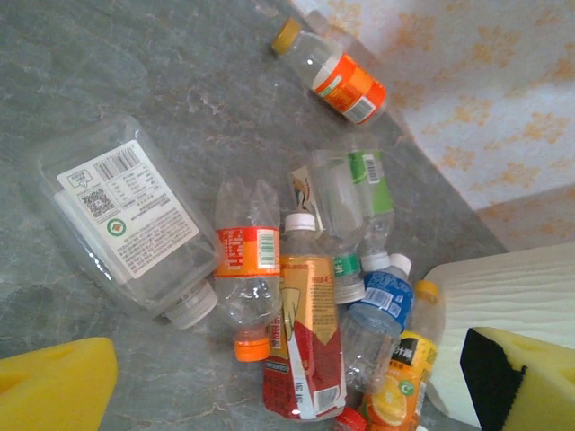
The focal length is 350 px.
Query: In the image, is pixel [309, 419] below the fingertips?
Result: yes
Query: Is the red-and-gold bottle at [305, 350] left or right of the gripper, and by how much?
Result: 1.6 cm right
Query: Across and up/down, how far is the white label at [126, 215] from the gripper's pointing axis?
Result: 11.4 cm left and 3.5 cm down
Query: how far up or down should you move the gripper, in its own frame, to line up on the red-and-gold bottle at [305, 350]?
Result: 16.0 cm down
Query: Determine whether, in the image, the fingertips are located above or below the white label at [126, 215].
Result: below
